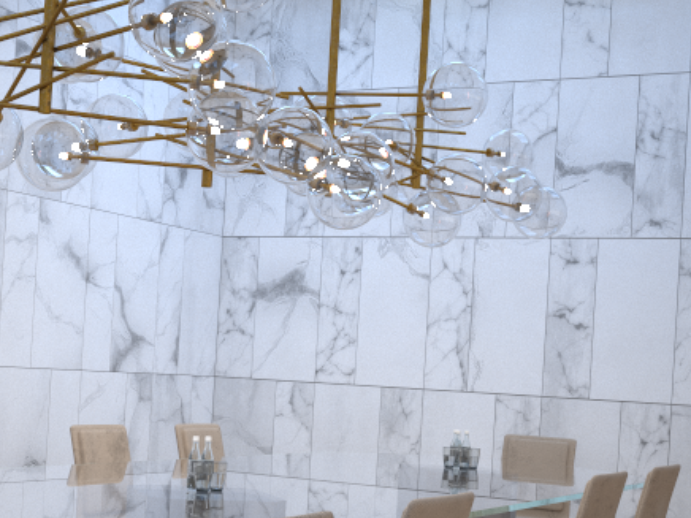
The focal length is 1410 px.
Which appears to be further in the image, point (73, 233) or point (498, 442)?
point (498, 442)

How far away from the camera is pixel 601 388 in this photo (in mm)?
10944

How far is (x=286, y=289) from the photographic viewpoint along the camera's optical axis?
1221 cm

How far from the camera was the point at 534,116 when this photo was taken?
11.4 meters

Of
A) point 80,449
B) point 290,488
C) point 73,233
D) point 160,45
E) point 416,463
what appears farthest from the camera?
point 73,233

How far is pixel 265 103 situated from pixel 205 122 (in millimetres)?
384

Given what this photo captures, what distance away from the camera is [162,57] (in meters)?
4.22

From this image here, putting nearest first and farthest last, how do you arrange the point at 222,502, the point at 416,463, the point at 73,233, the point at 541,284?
the point at 222,502 < the point at 416,463 < the point at 73,233 < the point at 541,284

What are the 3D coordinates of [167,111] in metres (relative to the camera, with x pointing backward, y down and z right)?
(-6.31, -0.66, -0.80)

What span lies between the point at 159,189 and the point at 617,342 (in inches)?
153

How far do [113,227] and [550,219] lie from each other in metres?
4.71

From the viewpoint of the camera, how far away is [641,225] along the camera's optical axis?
35.9 feet

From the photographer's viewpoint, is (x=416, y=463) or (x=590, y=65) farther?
(x=590, y=65)

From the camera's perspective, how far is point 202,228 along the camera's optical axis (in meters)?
12.2

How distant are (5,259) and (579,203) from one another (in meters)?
4.44

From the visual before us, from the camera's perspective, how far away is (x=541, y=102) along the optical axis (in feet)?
37.4

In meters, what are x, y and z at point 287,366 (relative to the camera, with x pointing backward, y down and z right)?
(-12.13, 0.93, -0.50)

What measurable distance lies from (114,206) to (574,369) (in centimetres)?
381

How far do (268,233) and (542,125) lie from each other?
101 inches

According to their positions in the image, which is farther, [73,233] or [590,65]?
[590,65]

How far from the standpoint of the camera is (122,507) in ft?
15.5

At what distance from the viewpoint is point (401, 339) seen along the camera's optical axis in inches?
461

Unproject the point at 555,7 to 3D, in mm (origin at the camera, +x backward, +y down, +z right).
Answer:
(-11418, -1973, 1642)
